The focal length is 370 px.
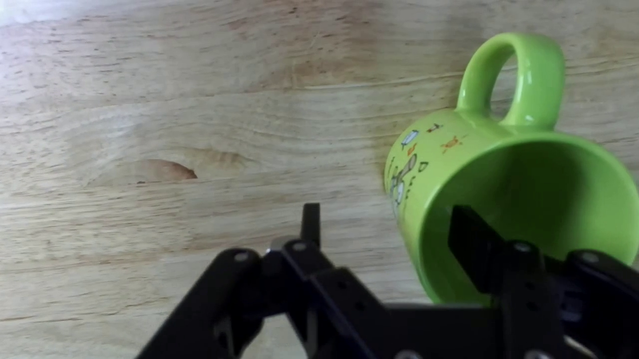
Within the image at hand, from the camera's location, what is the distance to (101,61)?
0.716ft

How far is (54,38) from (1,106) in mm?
58

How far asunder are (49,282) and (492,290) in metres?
0.295

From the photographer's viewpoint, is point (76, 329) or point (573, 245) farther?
point (76, 329)

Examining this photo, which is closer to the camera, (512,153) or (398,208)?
(398,208)

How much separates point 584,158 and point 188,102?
203mm

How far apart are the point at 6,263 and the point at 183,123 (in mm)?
173

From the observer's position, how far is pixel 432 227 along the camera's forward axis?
0.222 meters

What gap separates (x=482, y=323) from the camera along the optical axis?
0.297 ft

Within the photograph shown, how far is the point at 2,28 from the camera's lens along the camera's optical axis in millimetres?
215

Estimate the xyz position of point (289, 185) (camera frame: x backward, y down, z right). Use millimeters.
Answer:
(-237, 3, -21)

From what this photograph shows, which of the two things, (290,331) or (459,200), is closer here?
(459,200)

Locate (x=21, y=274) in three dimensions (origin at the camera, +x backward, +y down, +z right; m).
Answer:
(-0.266, 0.068, -0.218)

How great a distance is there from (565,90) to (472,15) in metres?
0.071

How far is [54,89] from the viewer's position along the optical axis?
0.224 meters

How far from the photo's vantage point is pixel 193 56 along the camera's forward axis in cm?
21.5

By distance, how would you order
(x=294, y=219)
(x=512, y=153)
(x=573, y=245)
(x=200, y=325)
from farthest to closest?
1. (x=294, y=219)
2. (x=512, y=153)
3. (x=573, y=245)
4. (x=200, y=325)

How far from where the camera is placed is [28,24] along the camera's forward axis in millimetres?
214

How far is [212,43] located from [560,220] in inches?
8.14

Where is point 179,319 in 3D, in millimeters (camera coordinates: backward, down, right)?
(-89, 34, -35)

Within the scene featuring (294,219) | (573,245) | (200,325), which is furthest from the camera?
(294,219)

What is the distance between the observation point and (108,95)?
22.4 centimetres

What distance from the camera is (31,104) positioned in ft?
0.746
